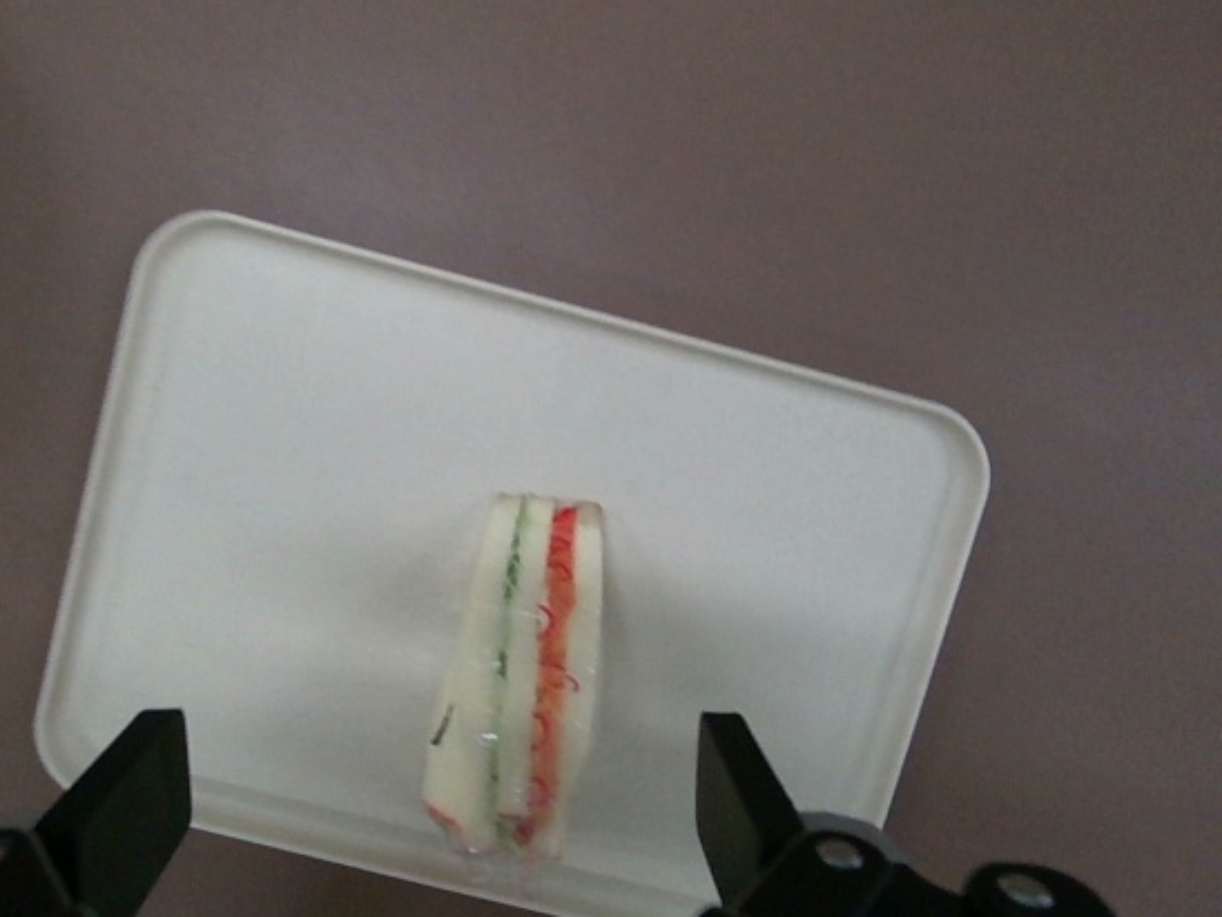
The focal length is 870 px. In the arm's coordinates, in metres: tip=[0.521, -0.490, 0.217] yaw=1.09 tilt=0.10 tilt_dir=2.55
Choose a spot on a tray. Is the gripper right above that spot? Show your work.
Tray: at (322, 407)
Where the gripper would land: (479, 535)
Offset right in the image: about -0.068 m
Offset up in the image: about 0.057 m
Image right, in the arm's axes = (cos(yaw), sin(yaw)) = (cos(1.09), sin(1.09)) = (0.462, 0.887)
Image up, in the arm's axes = (-sin(yaw), cos(yaw)) = (-0.887, 0.462)
Move = offset right * image right + offset up * image up = -0.068 * (0.462, 0.887) + 0.057 * (-0.887, 0.462) = (-0.082, -0.034) m
New position = tip + move = (0.521, -0.490) + (-0.082, -0.034) = (0.439, -0.524) m
Length of the move = sqrt((-0.082)^2 + (-0.034)^2) = 0.089 m
Lined up (within 0.02 m)? 0.089 >= 0.02, so no
